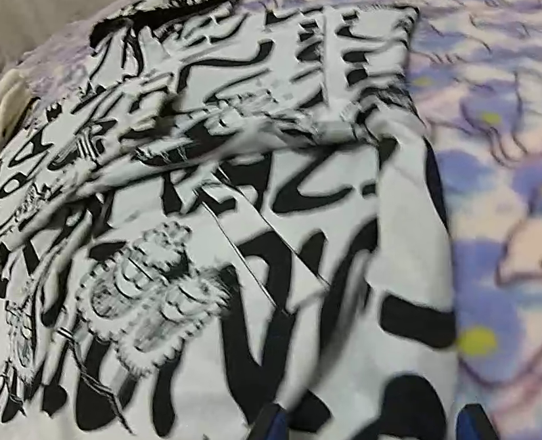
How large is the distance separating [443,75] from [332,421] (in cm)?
26.8

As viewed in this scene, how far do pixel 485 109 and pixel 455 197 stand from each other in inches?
3.58

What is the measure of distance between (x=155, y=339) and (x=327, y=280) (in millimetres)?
84

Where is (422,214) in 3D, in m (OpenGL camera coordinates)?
(0.061, 0.003, -0.156)

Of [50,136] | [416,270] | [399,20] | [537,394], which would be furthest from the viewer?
[50,136]

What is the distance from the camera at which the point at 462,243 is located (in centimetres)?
16.7

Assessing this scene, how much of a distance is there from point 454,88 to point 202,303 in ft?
0.74

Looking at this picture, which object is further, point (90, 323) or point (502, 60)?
point (502, 60)

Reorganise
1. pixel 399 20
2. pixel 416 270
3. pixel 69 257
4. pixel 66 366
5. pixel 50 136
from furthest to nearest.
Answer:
pixel 50 136 → pixel 399 20 → pixel 69 257 → pixel 66 366 → pixel 416 270

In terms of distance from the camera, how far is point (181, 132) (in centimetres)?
35.2

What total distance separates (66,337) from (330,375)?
0.497 ft

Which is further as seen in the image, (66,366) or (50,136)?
(50,136)

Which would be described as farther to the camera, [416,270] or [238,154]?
[238,154]

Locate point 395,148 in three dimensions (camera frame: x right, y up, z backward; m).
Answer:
(0.059, 0.037, -0.190)

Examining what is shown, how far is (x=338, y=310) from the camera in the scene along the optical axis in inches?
6.03

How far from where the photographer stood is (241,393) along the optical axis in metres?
0.14

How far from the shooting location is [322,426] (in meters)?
0.12

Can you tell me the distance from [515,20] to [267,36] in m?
0.26

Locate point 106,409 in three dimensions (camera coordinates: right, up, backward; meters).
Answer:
(-0.081, -0.080, -0.161)

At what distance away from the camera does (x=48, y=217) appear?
343 mm

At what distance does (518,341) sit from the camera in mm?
120

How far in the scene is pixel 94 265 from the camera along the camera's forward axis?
0.23 meters

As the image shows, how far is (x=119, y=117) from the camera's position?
37.1cm
